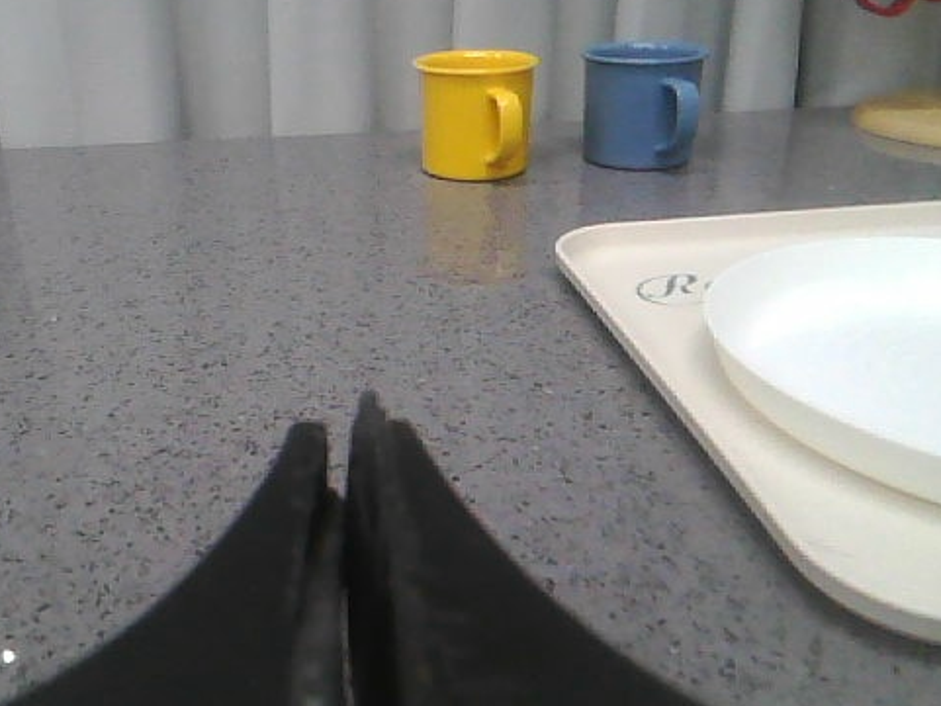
Measured from the camera, the blue cup at [642, 106] is 58.5 centimeters away.
The estimated width of the blue cup at [642, 106] is 7.5 centimeters.
As the crow flies, the yellow cup at [476, 112] to the cream tray at [619, 264] is 16.5 centimeters.
Out of the cream tray at [619, 264] and the white plate at [873, 345], the one further from the camera is the cream tray.
